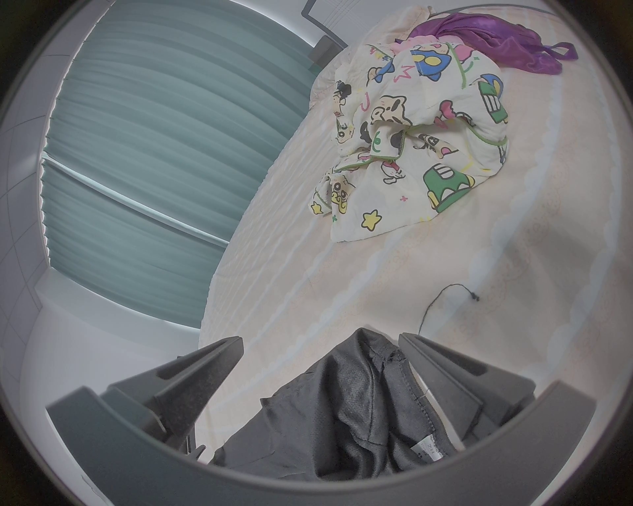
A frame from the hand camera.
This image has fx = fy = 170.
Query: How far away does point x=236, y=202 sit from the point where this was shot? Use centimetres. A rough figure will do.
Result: That's 134 centimetres.
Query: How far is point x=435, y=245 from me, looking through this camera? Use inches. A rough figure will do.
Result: It's roughly 5 inches from the lens.
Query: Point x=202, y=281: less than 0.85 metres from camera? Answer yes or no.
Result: No
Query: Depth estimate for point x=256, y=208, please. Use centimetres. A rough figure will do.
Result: Roughly 80 centimetres from the viewpoint.
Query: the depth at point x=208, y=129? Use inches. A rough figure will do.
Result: Somewhere near 37 inches.
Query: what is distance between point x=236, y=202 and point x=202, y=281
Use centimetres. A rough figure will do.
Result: My estimate is 99 centimetres.
